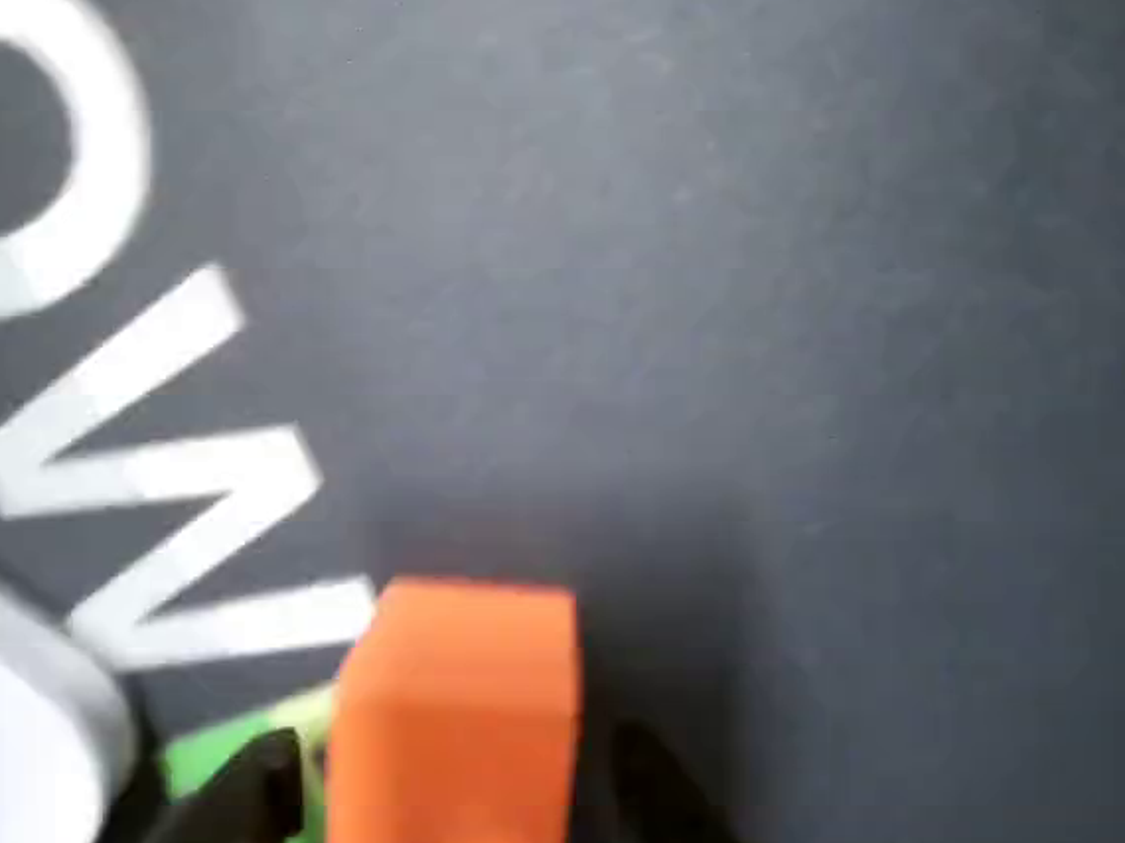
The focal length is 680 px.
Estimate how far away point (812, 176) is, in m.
0.077
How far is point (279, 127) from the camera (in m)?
0.078
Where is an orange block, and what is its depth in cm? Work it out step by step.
Position in the image: (456, 745)
Edges: (329, 737), (577, 753)
Apparent size = √((577 - 329)² + (753 - 737)²) = 249 px
True size ≈ 2.5 cm
Distance from the camera = focal length × true size / apparent size = 680 × 2.5 / 249 = 6.8 cm
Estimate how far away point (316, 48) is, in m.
0.075
